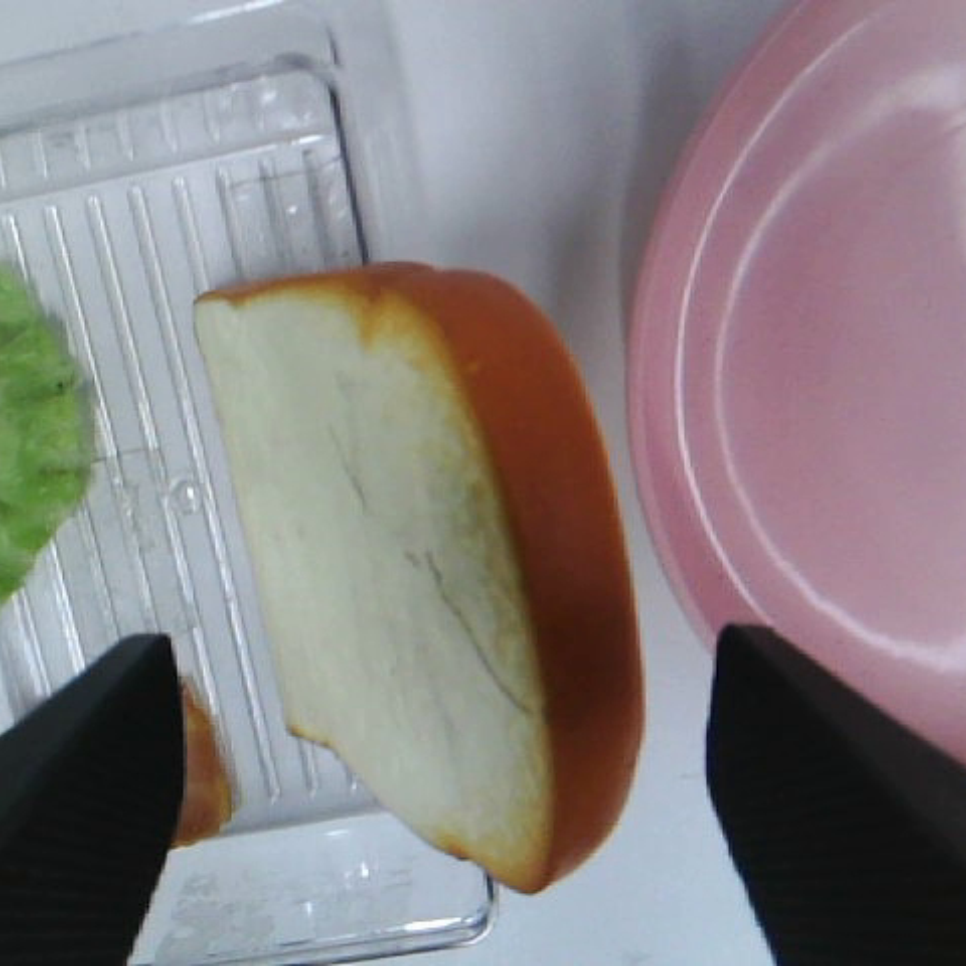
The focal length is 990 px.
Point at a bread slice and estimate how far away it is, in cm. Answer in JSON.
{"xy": [419, 473], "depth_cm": 14.2}
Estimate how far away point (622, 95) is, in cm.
23.5
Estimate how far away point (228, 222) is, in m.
0.246
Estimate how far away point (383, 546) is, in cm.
16.2
